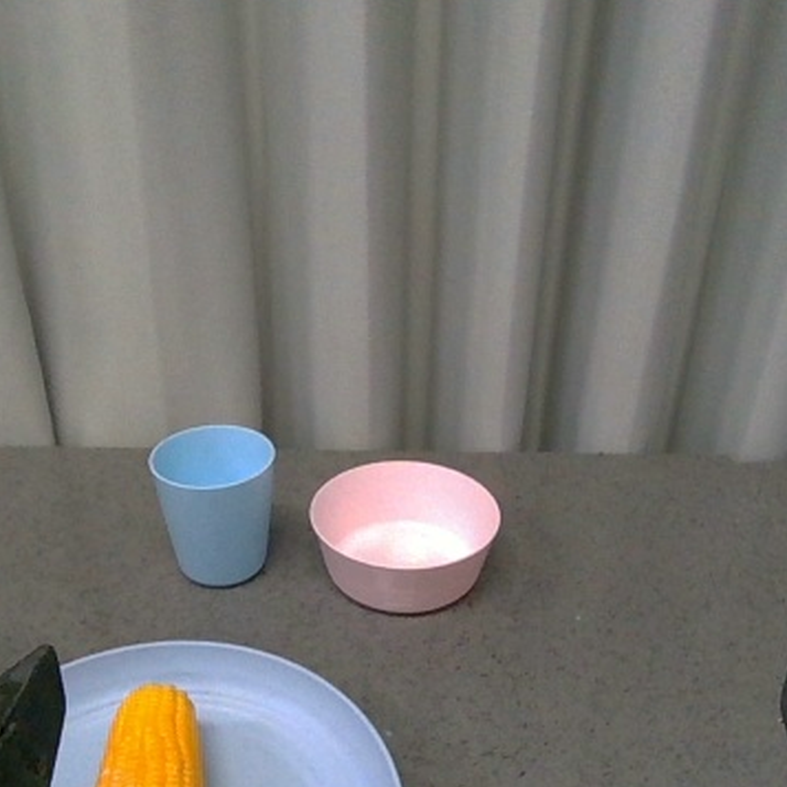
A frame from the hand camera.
1. In standard image coordinates, is the x value of the pale blue cup at (223,527) less than half the image width?
yes
2. Which way, right or left, should the pale blue cup at (223,527) be pushed, as seen from the camera, to bring it to the middle of the picture?
right
